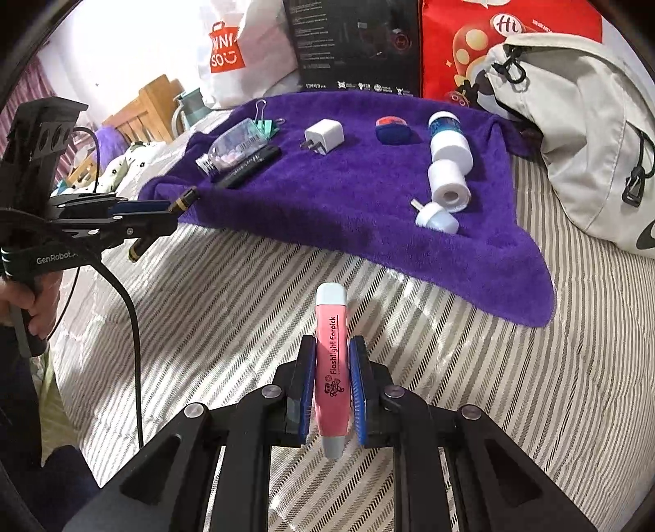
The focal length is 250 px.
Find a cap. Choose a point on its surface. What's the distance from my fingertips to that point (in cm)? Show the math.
Where the fingertips would meet: pixel (334, 347), depth ≈ 12.9 cm
Cap: pixel (330, 292), depth ≈ 13.1 cm
Forward = object depth - fingertip depth = 13.1 - 12.9 = 0.2 cm
Right of the fingertips ≈ -0.2 cm
Down from the fingertips ≈ -2.9 cm
Distance = √(forward² + right² + down²) = √(0.2² + (-0.2)² + (-2.9)²) = 2.9 cm
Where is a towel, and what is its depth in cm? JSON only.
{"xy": [346, 200], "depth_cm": 19.3}
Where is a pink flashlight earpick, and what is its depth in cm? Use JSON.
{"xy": [330, 392], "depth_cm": 10.5}
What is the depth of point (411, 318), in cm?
14.2
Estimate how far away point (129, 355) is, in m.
0.16
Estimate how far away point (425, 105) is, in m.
0.22
